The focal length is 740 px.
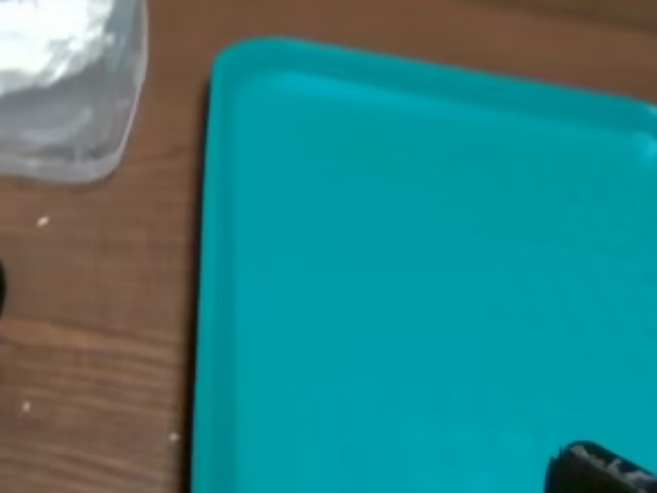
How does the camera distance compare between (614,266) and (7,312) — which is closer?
(7,312)

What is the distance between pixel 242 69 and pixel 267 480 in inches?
9.42

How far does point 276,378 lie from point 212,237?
0.06 metres

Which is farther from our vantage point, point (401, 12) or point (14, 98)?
point (401, 12)

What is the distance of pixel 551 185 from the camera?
1.357 ft

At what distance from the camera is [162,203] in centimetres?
31.8

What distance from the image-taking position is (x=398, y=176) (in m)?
0.38

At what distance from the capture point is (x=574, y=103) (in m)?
0.46

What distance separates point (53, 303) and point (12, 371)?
3.3 centimetres

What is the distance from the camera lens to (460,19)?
0.56 meters

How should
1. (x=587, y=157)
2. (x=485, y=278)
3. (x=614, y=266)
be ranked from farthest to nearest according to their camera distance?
(x=587, y=157)
(x=614, y=266)
(x=485, y=278)

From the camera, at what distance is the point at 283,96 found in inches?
16.06

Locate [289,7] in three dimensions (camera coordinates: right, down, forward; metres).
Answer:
(-0.027, -0.162, 0.499)

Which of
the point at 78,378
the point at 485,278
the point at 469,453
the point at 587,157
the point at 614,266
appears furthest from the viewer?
the point at 587,157

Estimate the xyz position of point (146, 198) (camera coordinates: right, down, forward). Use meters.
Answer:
(-0.080, -0.021, 0.317)

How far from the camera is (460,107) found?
448mm

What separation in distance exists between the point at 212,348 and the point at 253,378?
0.061ft

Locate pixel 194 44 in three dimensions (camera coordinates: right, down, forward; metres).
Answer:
(-0.080, -0.120, 0.428)

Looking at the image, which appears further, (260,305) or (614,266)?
(614,266)

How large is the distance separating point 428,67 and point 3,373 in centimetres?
30.4

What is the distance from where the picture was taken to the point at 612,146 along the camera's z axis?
1.519 feet

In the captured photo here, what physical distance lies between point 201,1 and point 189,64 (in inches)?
3.40

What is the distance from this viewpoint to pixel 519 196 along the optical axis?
39.8 cm
